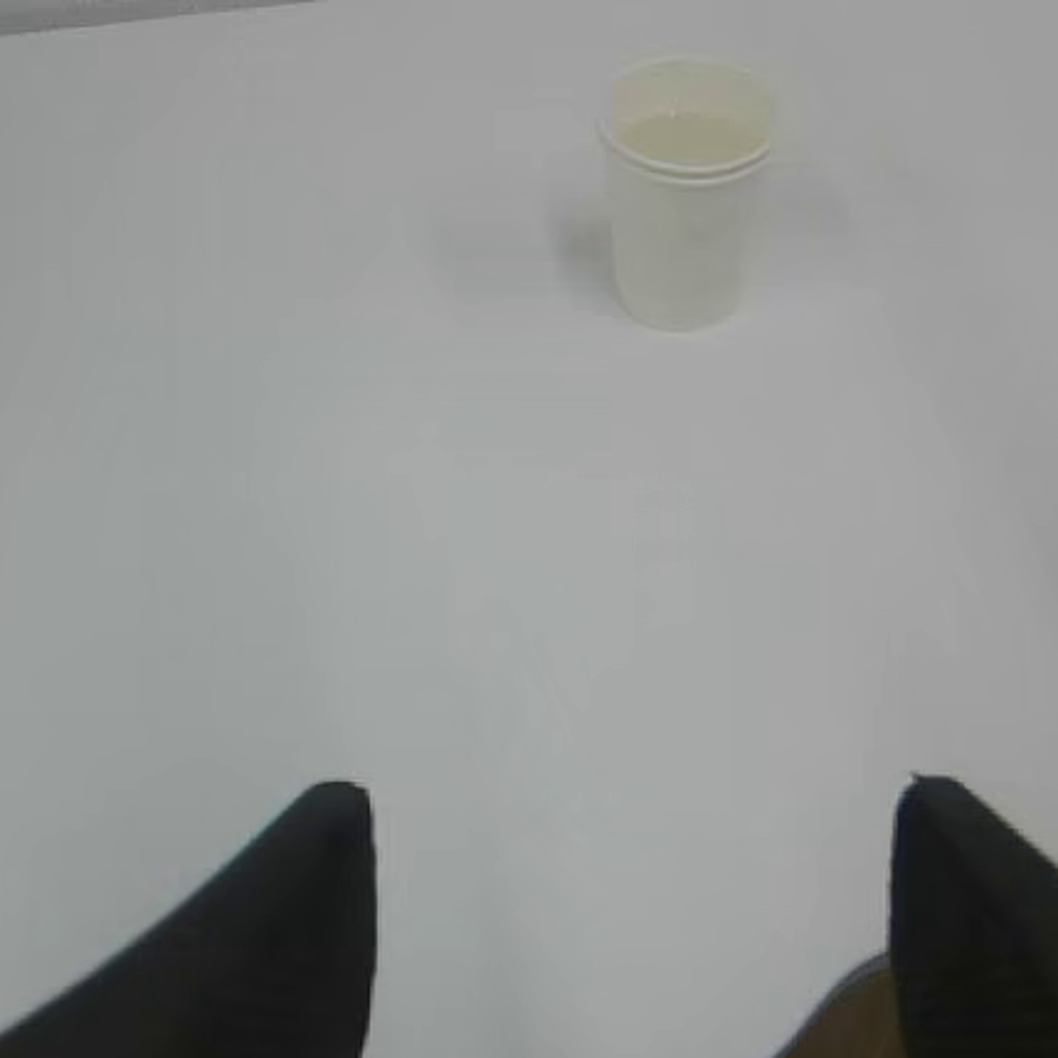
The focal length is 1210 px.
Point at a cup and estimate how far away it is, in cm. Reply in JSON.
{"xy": [686, 124], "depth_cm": 49.4}
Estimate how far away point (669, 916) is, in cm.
35.1
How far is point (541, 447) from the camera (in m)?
0.467
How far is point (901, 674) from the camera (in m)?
0.402
